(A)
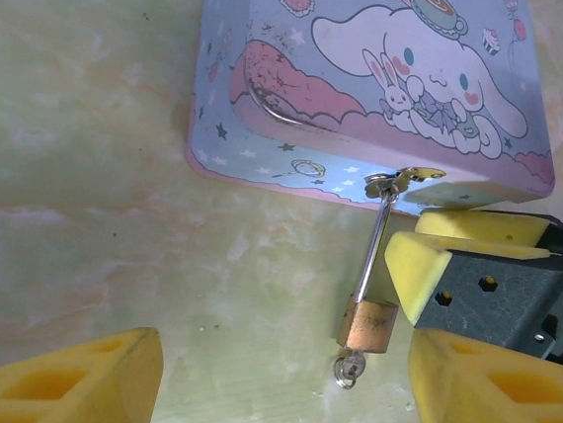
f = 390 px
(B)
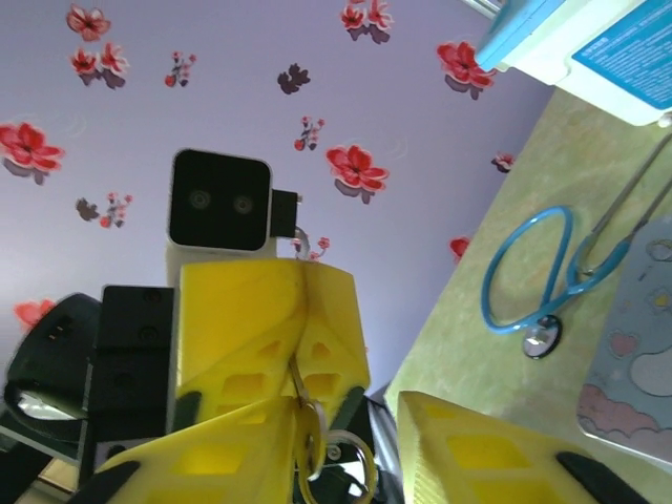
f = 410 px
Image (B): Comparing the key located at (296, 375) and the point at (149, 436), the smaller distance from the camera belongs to the key located at (296, 375).
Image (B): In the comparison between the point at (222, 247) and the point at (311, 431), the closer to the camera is the point at (311, 431).
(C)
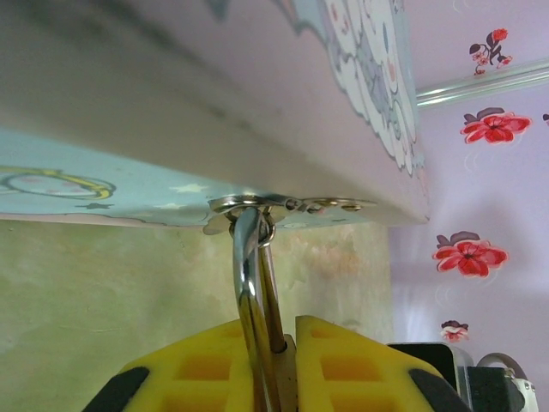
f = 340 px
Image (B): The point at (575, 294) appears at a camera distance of 367 millimeters.
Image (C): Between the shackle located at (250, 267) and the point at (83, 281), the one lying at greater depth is the point at (83, 281).
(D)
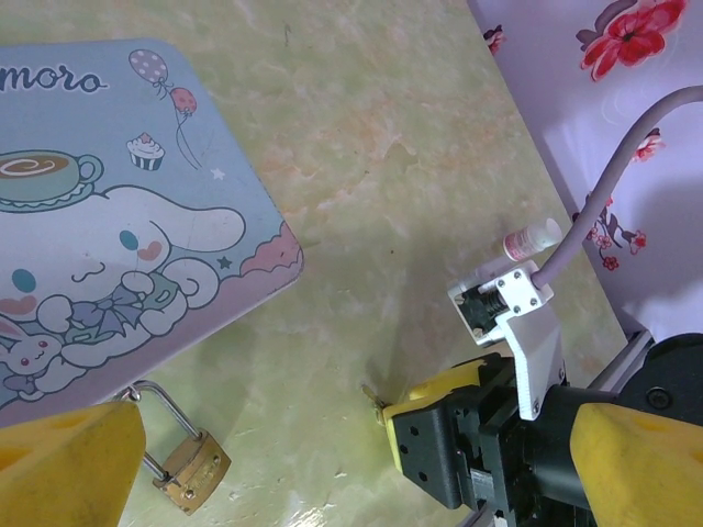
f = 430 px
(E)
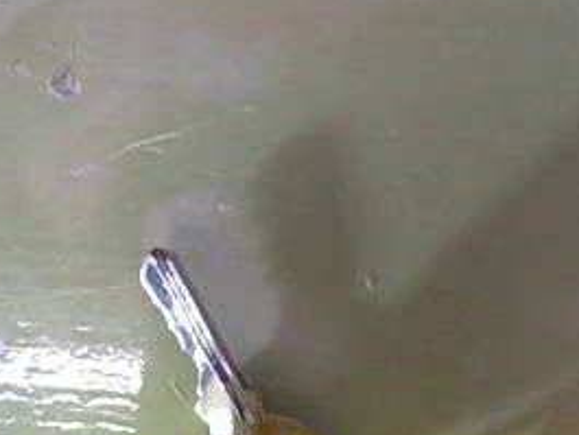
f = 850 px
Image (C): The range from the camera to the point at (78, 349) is 86 millimeters.
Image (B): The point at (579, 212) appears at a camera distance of 438 millimeters.
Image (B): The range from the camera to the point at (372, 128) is 735 millimeters.
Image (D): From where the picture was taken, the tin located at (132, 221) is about 163 millimeters away.
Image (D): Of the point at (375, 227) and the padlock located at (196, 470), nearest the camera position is the padlock located at (196, 470).
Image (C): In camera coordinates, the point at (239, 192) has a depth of 66 millimeters.
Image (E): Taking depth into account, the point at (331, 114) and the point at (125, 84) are 23 millimeters apart.
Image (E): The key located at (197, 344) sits 97 millimeters from the camera.
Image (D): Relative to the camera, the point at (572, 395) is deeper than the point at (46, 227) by 66 millimeters.
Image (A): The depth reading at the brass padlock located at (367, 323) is 189 millimeters.
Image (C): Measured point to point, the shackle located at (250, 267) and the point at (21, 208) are 49 millimeters apart.
